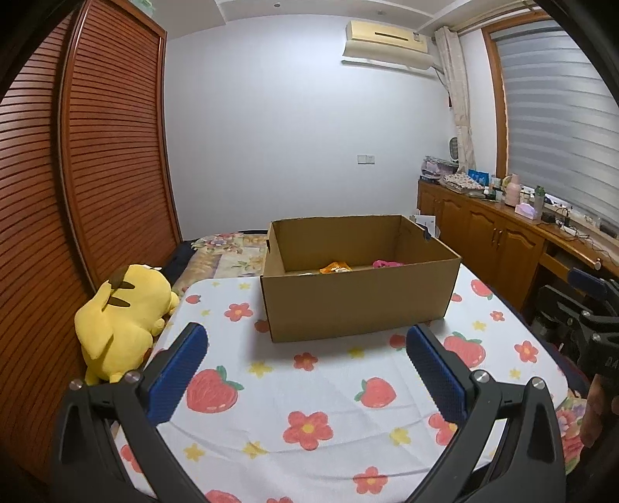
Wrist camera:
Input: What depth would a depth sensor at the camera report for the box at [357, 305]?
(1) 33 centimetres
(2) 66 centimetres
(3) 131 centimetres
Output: (1)
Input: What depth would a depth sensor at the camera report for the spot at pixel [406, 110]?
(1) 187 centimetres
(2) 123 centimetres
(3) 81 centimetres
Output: (1)
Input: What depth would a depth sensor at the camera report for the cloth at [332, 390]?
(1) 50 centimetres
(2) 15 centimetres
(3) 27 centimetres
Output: (3)
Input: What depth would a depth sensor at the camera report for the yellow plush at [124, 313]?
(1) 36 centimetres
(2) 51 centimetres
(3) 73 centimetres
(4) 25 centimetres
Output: (2)
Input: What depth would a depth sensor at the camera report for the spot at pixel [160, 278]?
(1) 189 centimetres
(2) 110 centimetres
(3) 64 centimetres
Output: (3)
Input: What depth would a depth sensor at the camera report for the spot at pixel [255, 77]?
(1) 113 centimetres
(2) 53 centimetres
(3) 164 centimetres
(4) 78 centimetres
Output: (3)
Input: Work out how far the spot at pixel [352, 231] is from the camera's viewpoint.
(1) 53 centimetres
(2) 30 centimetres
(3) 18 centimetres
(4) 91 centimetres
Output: (1)
